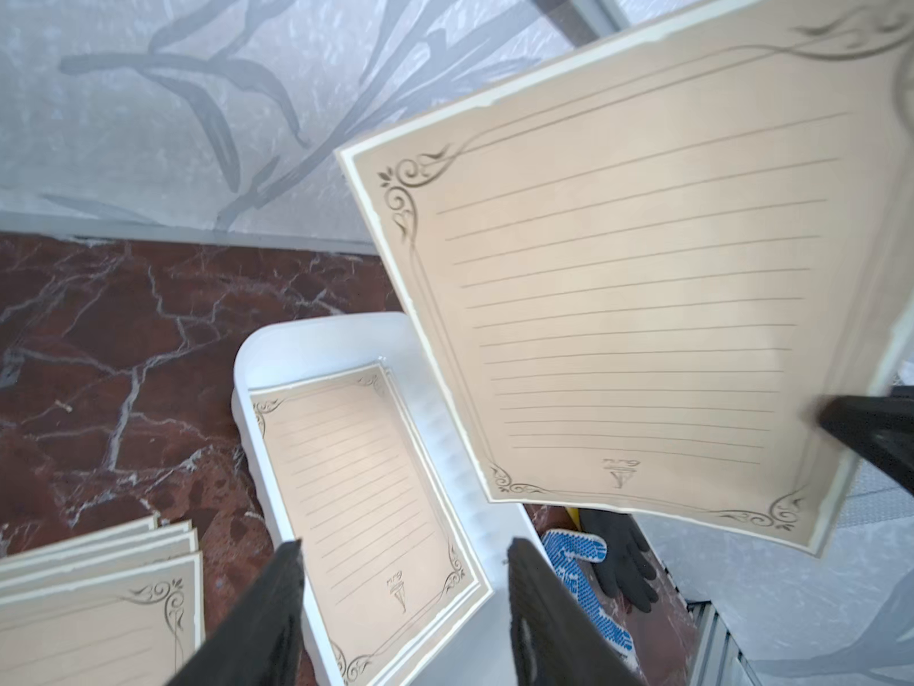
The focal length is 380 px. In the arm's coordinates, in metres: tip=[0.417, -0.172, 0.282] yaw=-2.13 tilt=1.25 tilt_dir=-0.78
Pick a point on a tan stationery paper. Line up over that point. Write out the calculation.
Tan stationery paper: at (399, 584)
Spot straight below the gripper: (188, 647)
Offset right in the image ≈ 0.169 m
Offset up in the image ≈ 0.052 m
Image right, in the arm's axes = (cos(yaw), sin(yaw)) = (cos(-2.13), sin(-2.13)) = (-0.531, -0.848)
Image up, in the arm's axes = (-sin(yaw), cos(yaw)) = (0.848, -0.531)
Move = offset right * image right + offset up * image up = 0.169 * (-0.531, -0.848) + 0.052 * (0.848, -0.531) = (-0.046, -0.171) m
Target = tip + move = (0.417, -0.172) + (-0.046, -0.171) = (0.371, -0.343) m
Distance to move = sqrt((-0.046)^2 + (-0.171)^2) = 0.177 m
Lined up before moving (within 0.02 m)? 0.177 >= 0.02, so no
